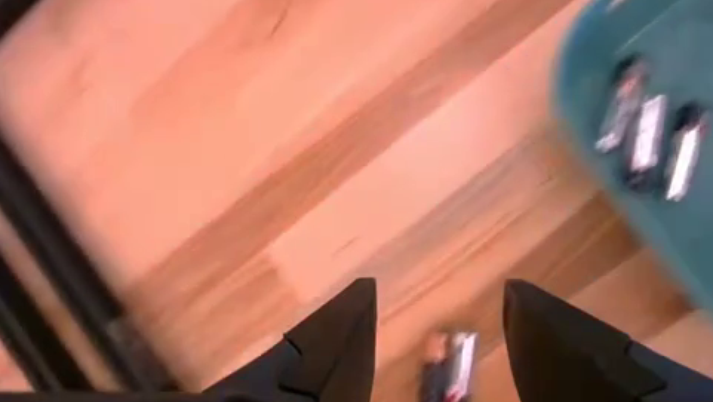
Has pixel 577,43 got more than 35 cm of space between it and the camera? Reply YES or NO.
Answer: NO
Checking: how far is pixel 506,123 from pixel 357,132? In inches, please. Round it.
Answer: roughly 3 in
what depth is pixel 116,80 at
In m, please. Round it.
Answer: Estimated at 0.33 m.
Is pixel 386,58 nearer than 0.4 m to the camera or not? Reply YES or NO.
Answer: YES
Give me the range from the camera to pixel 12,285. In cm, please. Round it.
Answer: Depth: 34 cm.
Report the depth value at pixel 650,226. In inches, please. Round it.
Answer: Roughly 9 in from the viewpoint.
